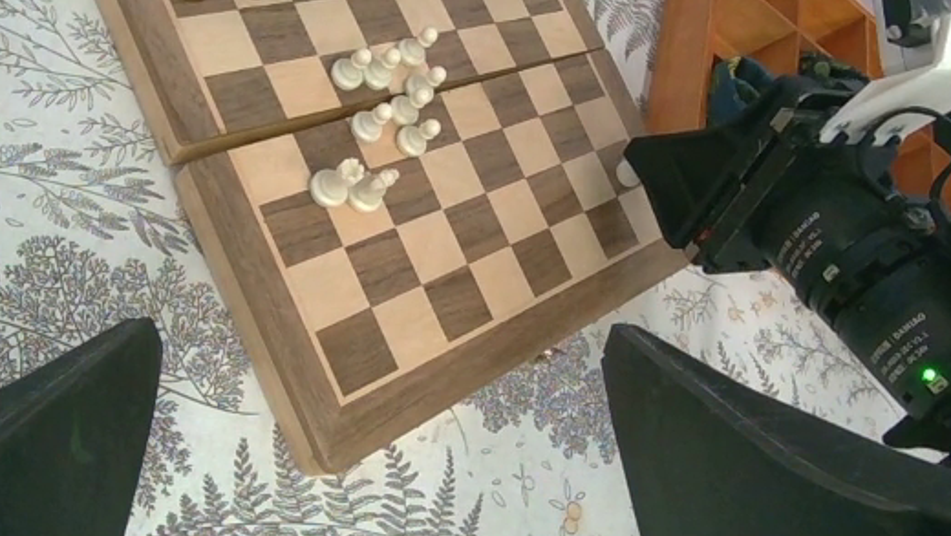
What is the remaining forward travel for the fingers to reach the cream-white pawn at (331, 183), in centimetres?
About 16.7 centimetres, forward only.

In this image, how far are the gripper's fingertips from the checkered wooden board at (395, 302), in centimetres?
About 21.2 centimetres from the checkered wooden board at (395, 302).

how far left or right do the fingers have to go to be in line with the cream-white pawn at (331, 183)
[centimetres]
Roughly 2.7 centimetres to the left for the cream-white pawn at (331, 183).

